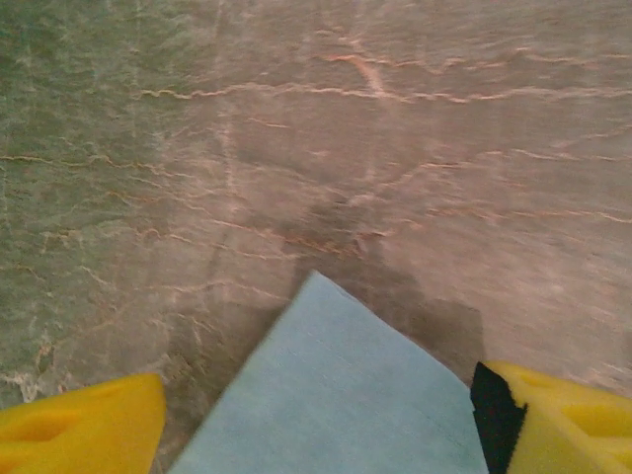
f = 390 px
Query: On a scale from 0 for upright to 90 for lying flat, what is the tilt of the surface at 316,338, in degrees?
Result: 89°.
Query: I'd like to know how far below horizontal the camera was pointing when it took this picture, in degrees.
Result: 88°.
